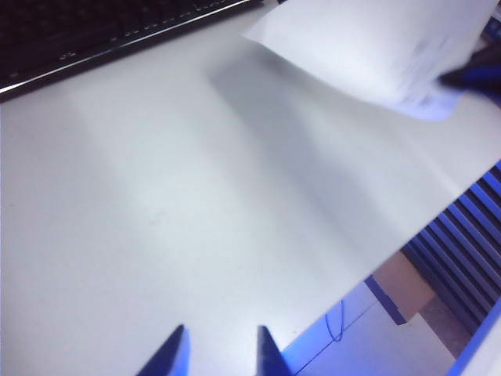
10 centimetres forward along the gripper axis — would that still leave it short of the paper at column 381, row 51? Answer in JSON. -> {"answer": true}
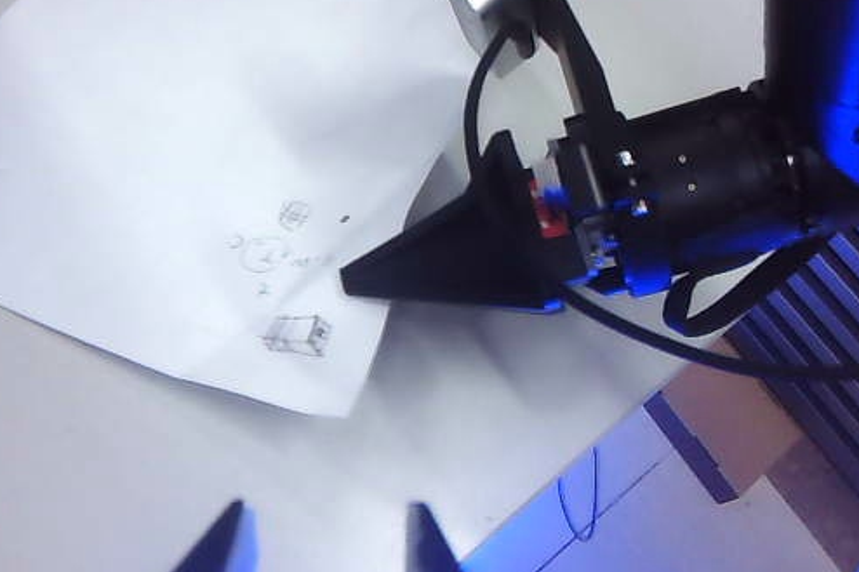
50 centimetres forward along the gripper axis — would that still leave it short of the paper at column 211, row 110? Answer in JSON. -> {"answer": false}
